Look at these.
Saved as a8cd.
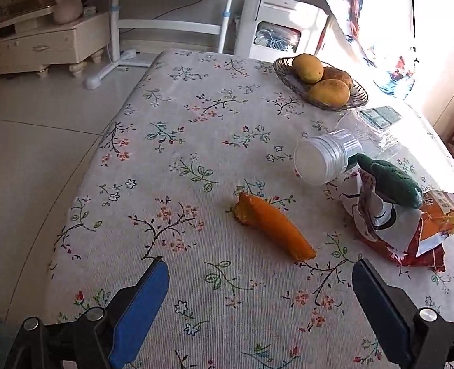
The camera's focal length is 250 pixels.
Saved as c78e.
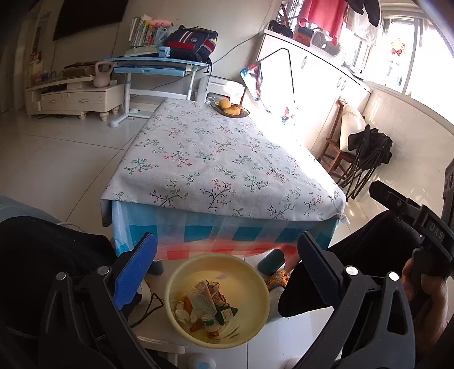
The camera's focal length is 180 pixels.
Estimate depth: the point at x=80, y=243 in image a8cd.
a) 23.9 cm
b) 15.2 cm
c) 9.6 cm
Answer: b)
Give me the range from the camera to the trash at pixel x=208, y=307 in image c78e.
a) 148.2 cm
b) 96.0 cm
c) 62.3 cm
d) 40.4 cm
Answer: d)
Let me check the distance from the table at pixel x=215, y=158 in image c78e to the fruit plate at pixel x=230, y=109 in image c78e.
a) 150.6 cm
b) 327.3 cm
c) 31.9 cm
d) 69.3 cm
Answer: c)
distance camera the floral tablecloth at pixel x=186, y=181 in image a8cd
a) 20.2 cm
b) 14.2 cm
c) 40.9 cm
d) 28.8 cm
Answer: a)
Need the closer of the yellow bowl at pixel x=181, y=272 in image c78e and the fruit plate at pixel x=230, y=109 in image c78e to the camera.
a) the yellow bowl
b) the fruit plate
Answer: a)
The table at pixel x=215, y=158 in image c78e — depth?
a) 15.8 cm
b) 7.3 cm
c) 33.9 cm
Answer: c)
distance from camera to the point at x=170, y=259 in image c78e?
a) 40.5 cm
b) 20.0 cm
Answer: a)
